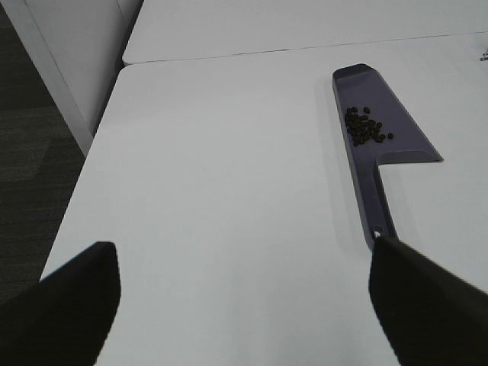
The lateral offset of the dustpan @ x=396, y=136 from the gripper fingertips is 8 in to the right.
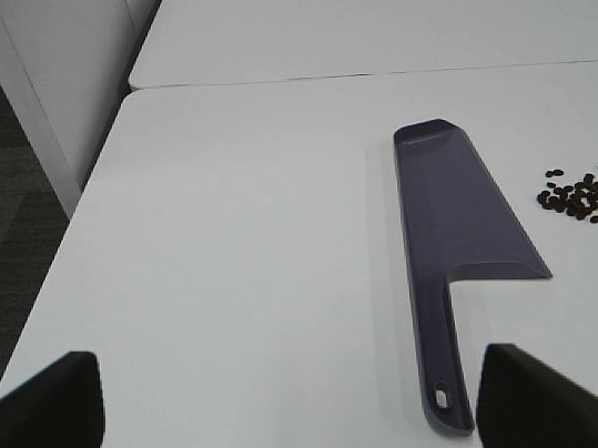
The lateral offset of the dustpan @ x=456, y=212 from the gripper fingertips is 6 in to the right.
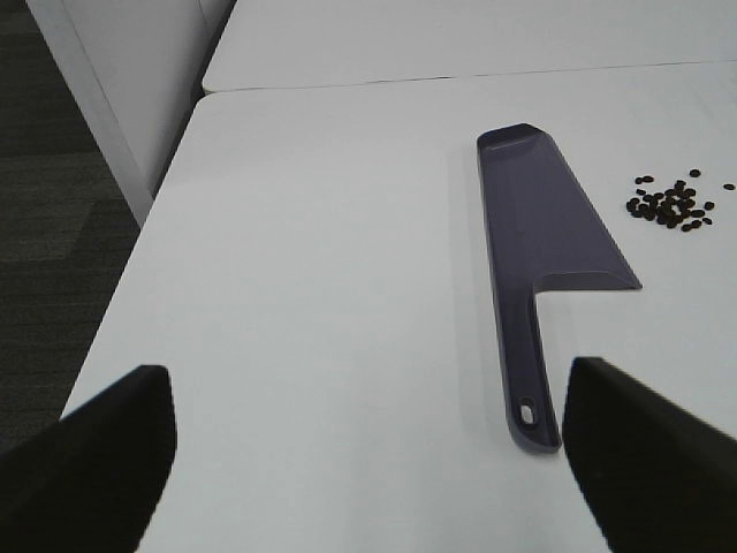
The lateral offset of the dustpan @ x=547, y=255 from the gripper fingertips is 6 in to the right.
